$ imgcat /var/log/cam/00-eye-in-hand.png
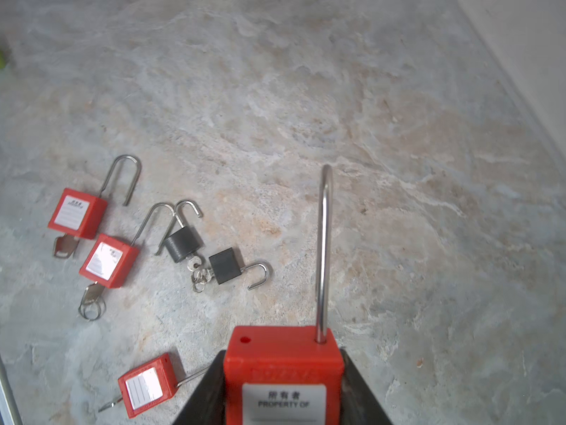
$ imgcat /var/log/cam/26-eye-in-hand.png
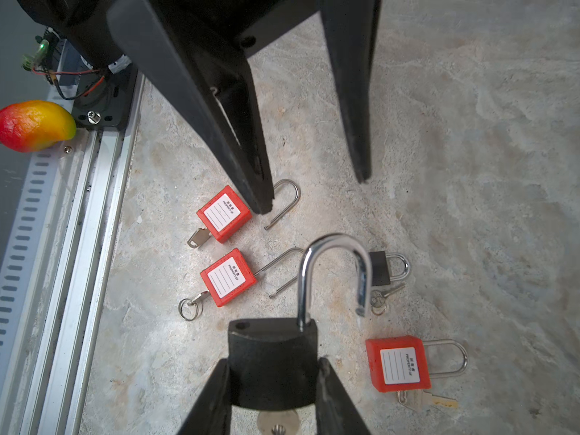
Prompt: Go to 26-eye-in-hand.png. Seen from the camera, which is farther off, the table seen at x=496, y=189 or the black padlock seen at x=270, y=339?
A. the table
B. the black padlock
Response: A

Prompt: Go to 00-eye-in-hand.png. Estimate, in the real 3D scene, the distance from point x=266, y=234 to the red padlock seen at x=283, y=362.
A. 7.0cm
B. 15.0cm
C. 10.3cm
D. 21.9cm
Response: D

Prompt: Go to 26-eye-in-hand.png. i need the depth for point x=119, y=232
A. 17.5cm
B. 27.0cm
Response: B

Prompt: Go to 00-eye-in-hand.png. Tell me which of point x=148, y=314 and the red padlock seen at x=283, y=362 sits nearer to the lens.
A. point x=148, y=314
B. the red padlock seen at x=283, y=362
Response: B

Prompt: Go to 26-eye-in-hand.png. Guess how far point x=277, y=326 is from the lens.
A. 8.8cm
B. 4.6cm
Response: A

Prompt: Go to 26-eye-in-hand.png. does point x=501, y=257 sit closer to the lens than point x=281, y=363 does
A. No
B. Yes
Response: A

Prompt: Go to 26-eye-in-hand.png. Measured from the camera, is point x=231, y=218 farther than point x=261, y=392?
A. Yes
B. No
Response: A

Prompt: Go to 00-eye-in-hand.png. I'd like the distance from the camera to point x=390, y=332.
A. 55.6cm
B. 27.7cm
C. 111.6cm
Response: B

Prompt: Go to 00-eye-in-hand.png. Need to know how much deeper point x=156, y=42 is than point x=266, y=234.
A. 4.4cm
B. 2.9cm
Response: A

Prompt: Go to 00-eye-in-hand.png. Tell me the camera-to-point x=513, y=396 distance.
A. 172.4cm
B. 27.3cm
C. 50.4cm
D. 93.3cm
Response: B

